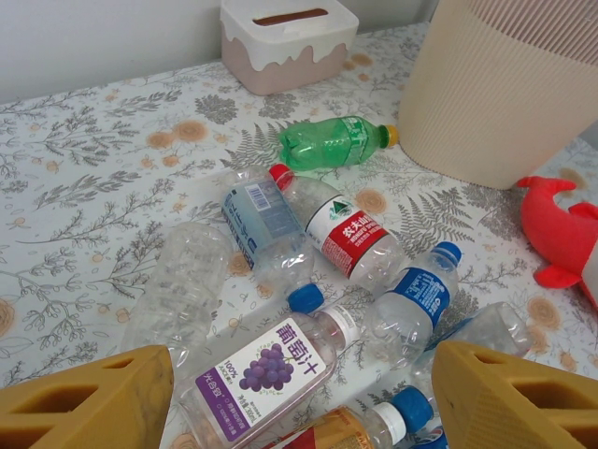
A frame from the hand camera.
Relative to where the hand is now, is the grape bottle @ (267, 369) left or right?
left
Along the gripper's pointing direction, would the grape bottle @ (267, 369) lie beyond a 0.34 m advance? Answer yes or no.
no
